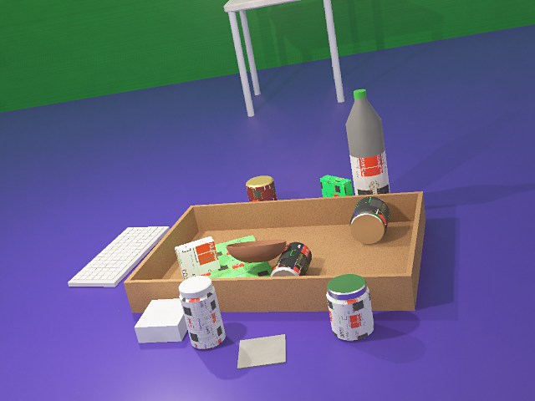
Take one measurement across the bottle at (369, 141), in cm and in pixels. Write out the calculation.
Actual size ≈ 8.3 cm
Edges: (349, 144), (383, 140)
Apparent size = √((383 − 349)² + (144 − 140)²) = 34 px
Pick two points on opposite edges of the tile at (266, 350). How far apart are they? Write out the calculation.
Actual size ≈ 8.8 cm
Edges: (238, 355), (285, 348)
Apparent size = √((285 − 238)² + (355 − 348)²) = 48 px
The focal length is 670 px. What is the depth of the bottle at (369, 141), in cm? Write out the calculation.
Distance = focal length × actual size ÷ apparent size = 670 × 8.3 ÷ 34 = 163.6 cm
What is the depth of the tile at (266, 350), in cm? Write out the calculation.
Distance = focal length × actual size ÷ apparent size = 670 × 8.8 ÷ 48 = 122.8 cm
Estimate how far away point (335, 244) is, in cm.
158.1
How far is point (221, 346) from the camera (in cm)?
127.6
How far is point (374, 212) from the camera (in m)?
1.52
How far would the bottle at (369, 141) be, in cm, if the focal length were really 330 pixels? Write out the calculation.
Distance = focal length × actual size ÷ apparent size = 330 × 8.3 ÷ 34 = 80.6 cm
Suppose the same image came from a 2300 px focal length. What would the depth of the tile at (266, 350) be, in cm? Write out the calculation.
Distance = focal length × actual size ÷ apparent size = 2300 × 8.8 ÷ 48 = 421.7 cm
